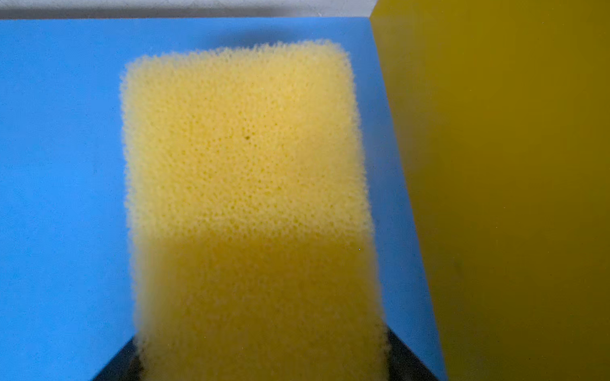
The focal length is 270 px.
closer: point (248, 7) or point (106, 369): point (106, 369)
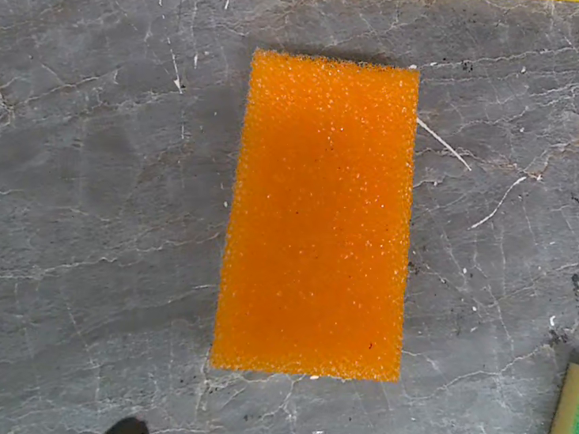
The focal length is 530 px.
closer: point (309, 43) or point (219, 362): point (219, 362)
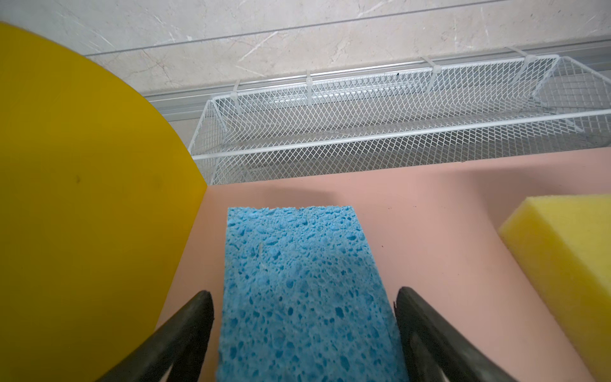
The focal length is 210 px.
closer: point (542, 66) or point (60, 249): point (60, 249)
